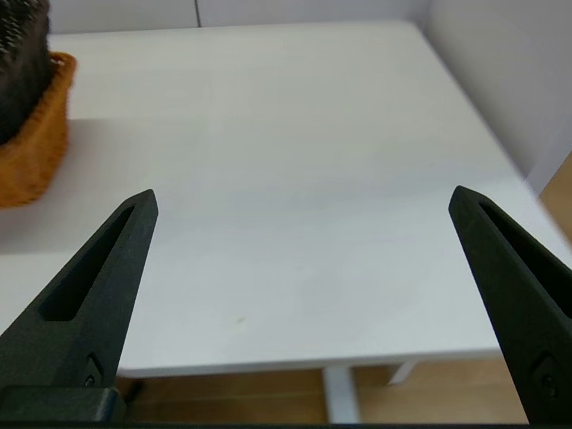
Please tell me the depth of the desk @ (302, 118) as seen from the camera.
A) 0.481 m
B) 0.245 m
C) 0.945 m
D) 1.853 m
A)
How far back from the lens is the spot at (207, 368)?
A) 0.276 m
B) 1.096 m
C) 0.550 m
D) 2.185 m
A)
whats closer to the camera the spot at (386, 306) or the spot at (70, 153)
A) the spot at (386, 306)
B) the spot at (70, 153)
A)
